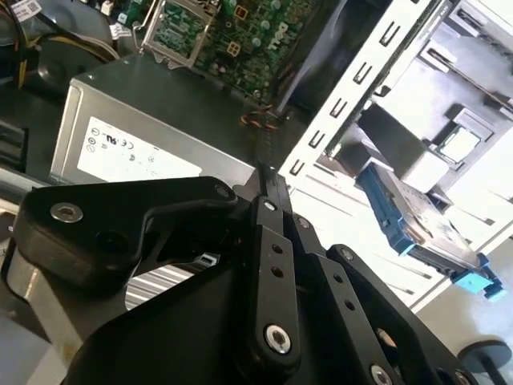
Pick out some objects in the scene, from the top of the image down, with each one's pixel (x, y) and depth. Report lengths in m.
green circuit board: [245, 45]; 0.308 m
grey metal power supply: [132, 118]; 0.203 m

